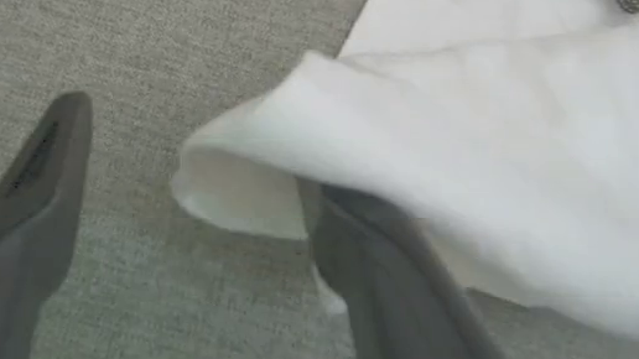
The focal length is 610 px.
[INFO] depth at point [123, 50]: 139 millimetres
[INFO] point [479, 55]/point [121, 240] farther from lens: point [479, 55]
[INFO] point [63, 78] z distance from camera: 131 millimetres
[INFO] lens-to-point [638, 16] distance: 190 millimetres
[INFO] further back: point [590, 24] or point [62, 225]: point [590, 24]
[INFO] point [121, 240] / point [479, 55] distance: 97 millimetres
